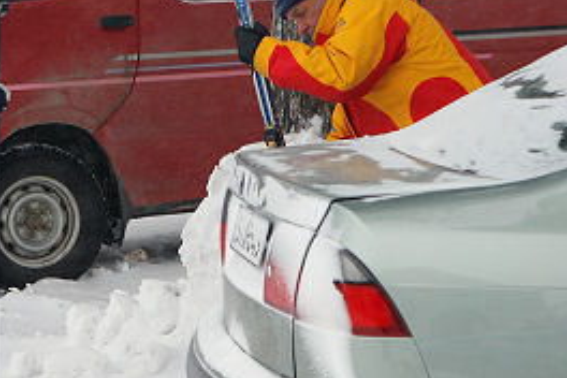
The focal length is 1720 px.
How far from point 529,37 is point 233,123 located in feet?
6.09

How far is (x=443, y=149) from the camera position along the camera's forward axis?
4.70 meters

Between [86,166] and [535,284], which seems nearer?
[535,284]

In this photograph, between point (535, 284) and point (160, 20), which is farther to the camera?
point (160, 20)

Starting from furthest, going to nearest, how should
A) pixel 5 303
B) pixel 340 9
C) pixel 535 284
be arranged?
pixel 5 303
pixel 340 9
pixel 535 284

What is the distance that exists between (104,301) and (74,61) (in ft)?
3.70

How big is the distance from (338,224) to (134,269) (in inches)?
183

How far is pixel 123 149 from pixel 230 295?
3.60 metres

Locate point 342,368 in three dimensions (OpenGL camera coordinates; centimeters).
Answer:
(14, -41, -399)

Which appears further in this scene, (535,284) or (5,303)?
(5,303)

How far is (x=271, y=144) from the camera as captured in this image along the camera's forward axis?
6.45m

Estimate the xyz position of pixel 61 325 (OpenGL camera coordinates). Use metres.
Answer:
(-0.96, -0.59, -7.35)

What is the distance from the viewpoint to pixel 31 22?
7.81 m

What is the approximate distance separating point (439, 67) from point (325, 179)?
154 centimetres

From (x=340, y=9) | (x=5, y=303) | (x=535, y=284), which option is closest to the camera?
(x=535, y=284)

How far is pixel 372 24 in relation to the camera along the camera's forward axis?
221 inches

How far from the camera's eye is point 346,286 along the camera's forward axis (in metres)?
4.00

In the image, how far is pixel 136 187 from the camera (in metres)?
8.18

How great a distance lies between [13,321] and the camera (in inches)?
291

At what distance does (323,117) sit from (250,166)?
2778 mm

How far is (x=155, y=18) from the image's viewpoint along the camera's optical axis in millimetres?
8155

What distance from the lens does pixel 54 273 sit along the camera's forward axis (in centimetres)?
803

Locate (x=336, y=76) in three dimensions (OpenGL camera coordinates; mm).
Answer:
(172, 369, -5631)
